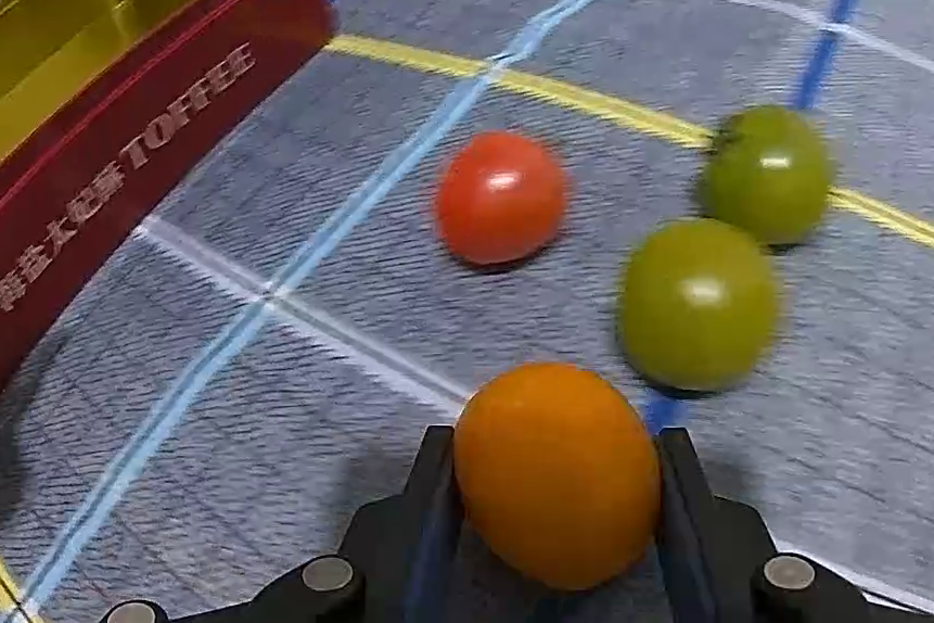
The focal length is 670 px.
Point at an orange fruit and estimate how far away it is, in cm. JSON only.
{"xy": [555, 456], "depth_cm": 9.8}
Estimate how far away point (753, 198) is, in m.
0.156
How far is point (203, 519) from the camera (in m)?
0.128
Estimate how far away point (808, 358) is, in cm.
15.1
